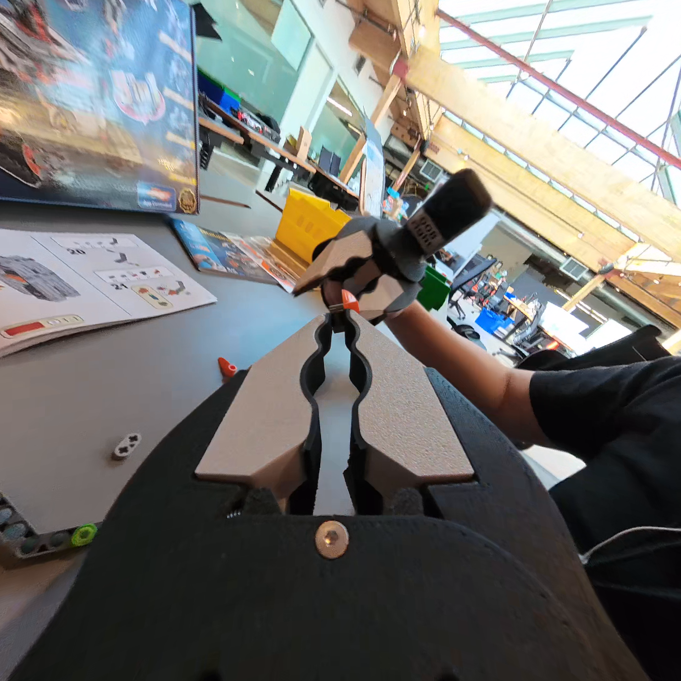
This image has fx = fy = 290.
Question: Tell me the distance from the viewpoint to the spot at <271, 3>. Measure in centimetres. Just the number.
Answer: 415.8

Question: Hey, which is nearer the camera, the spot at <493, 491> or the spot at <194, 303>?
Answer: spot at <493, 491>

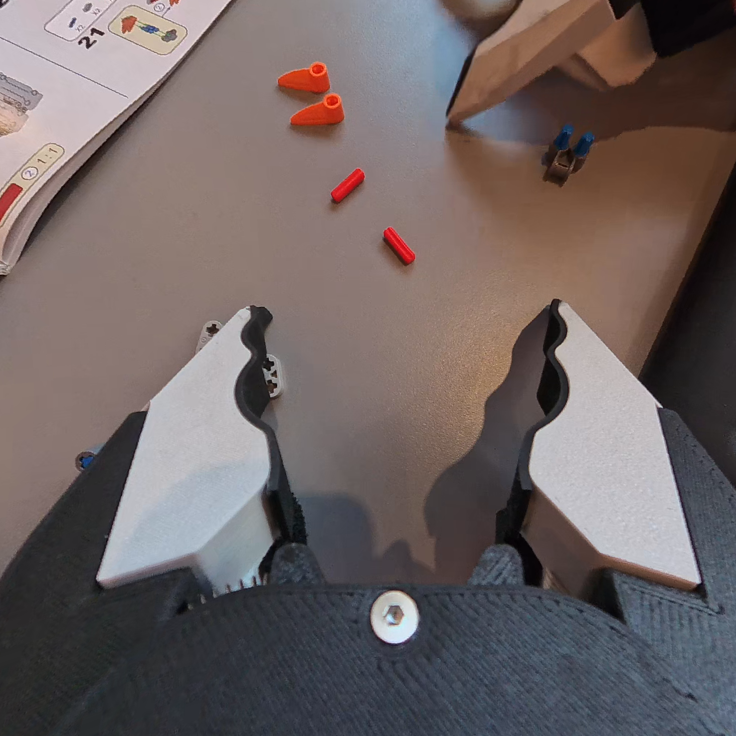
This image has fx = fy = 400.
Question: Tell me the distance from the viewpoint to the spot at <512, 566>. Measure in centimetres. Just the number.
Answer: 5.9

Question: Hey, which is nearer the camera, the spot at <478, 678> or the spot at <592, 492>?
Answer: spot at <478, 678>

